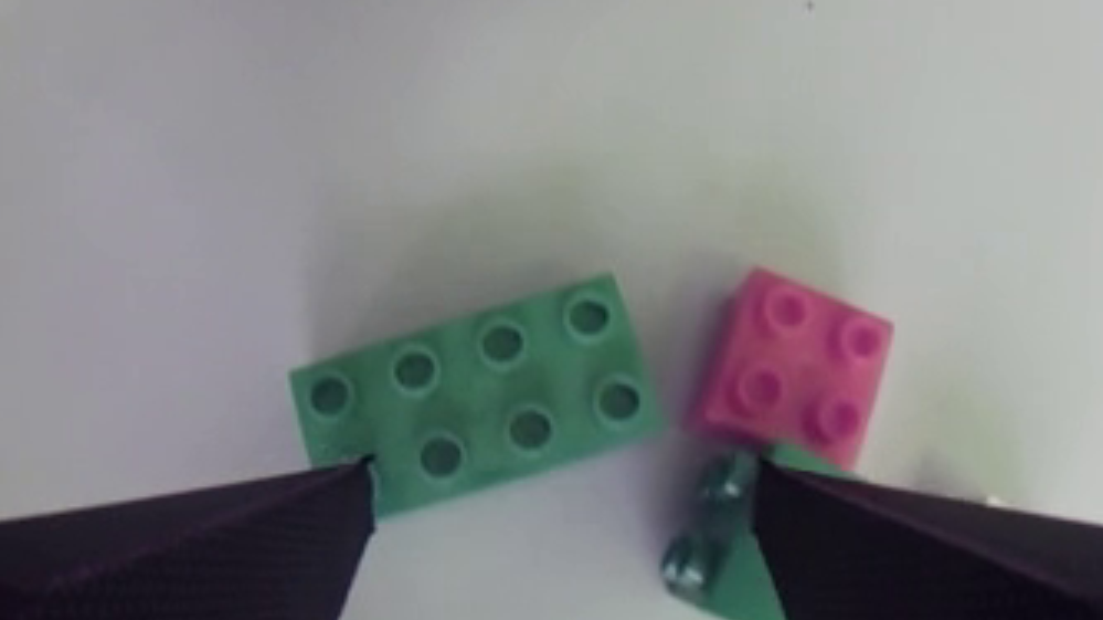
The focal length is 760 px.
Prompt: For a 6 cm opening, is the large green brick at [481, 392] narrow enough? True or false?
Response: True

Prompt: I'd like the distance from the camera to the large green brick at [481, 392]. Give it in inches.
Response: The camera is 5.1 in from the large green brick at [481, 392].

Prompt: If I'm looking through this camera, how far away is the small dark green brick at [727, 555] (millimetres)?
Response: It's 113 mm away.

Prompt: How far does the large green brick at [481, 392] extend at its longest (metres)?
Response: Probably 0.061 m.

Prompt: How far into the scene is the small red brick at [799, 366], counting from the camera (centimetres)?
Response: Its depth is about 13.5 cm.

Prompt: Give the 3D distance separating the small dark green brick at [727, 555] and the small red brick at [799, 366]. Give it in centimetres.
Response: That's roughly 4.0 cm.

